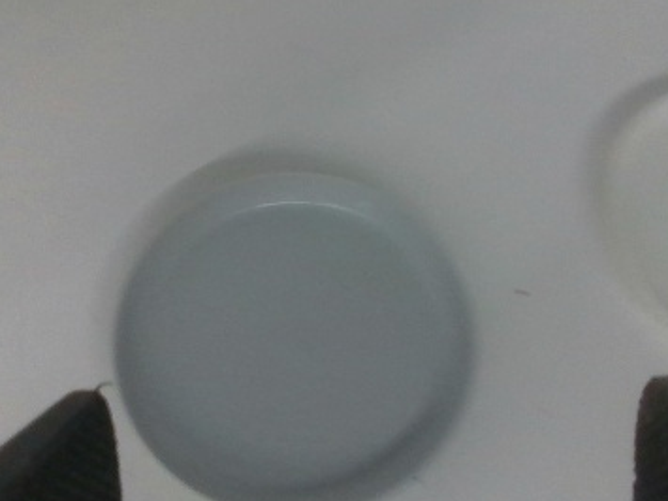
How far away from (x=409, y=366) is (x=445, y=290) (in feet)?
0.165

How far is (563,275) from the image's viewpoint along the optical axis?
1.599 feet

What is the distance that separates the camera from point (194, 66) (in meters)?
0.516

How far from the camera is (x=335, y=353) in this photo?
0.451m

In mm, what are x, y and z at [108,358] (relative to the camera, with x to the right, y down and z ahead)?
(-115, 55, 439)

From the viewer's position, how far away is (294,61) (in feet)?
1.729

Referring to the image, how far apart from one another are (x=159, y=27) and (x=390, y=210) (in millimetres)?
183

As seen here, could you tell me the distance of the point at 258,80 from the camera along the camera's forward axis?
51.8cm

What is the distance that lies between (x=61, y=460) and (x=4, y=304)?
372mm

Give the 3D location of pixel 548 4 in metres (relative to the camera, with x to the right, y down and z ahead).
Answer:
(0.144, -0.166, 0.568)

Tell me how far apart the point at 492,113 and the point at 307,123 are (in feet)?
0.382

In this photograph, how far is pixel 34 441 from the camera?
0.330 feet

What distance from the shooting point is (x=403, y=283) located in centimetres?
47.4

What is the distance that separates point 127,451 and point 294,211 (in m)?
0.156

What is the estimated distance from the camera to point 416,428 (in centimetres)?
43.4

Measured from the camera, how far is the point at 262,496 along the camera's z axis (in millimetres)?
415

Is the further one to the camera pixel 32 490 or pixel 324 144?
pixel 324 144

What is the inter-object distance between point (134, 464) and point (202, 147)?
0.181 meters

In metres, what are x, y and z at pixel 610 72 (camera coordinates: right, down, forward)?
(0.181, -0.116, 0.551)

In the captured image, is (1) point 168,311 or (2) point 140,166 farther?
(2) point 140,166

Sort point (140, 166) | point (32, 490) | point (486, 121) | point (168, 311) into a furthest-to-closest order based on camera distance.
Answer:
1. point (486, 121)
2. point (140, 166)
3. point (168, 311)
4. point (32, 490)

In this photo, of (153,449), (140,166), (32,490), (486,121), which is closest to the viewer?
(32,490)
